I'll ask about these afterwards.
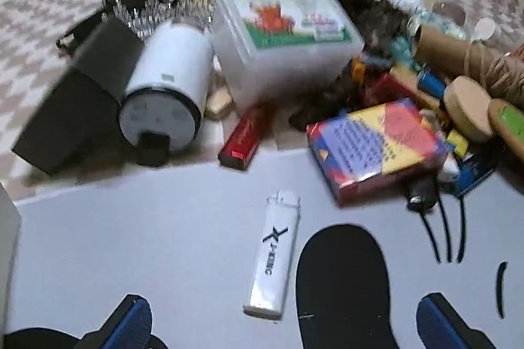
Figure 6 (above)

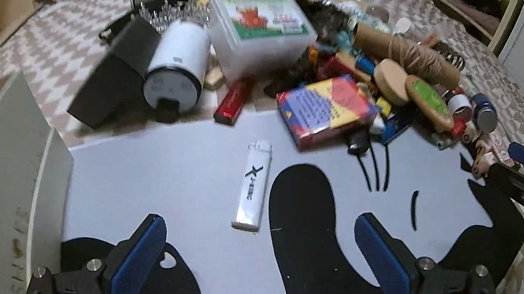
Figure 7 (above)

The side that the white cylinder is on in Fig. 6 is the left.
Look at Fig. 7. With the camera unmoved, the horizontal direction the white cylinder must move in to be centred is right.
